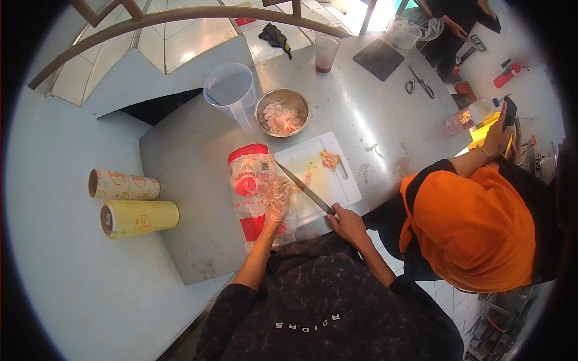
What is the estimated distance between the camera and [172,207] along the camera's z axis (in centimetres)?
57.4

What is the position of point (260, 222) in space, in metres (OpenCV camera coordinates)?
(-0.087, 0.117, 0.561)

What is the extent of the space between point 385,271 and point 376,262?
0.034 metres

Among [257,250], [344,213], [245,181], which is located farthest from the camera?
[245,181]

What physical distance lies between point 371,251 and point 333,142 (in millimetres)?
361

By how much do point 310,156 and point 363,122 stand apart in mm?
240

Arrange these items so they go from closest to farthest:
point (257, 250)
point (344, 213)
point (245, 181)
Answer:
point (257, 250) < point (344, 213) < point (245, 181)

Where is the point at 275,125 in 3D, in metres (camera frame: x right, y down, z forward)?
(-0.045, -0.192, 0.583)

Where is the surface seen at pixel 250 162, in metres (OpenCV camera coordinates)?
(-0.115, -0.067, 0.553)

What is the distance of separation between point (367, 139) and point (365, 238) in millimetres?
342

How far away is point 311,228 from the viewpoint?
57.9 centimetres

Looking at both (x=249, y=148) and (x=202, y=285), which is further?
(x=202, y=285)

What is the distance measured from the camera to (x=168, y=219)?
533mm

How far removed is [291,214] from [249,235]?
18.7cm

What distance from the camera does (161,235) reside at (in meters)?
0.607

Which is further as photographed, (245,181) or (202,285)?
(202,285)

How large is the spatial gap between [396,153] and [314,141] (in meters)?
0.306

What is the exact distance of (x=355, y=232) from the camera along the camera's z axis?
0.450 m

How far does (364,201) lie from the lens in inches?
22.78

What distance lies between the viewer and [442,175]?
263 millimetres

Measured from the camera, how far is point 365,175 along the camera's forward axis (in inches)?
23.02

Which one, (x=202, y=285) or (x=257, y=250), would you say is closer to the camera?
(x=257, y=250)

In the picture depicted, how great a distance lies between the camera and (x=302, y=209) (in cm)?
57.7
